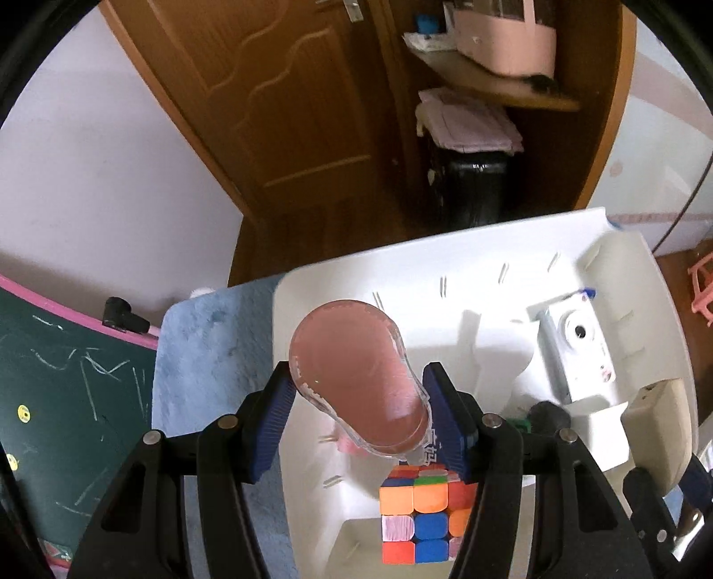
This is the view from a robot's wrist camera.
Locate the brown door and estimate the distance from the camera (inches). x=290, y=112, 33.3 inches
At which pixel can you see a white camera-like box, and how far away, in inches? x=579, y=352, 6.7 inches
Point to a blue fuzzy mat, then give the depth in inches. x=214, y=339, 11.3 inches
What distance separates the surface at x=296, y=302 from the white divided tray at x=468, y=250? 5.2 inches
